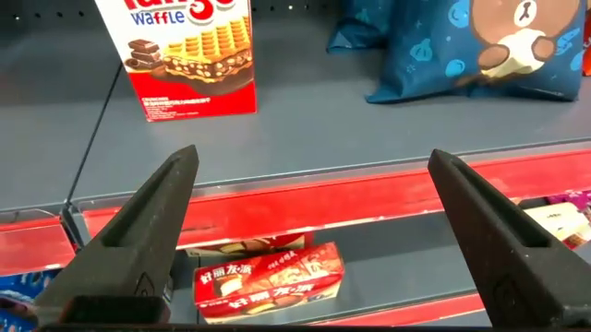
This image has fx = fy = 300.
**To keep a napkin apart from the waffle box near <189, 55>, which side of the photo, right or left, should it be placed on?**
right

**Swinging the camera right or left would put the waffle box near <189, 55> closer to the centre of view. Which is it?**
left

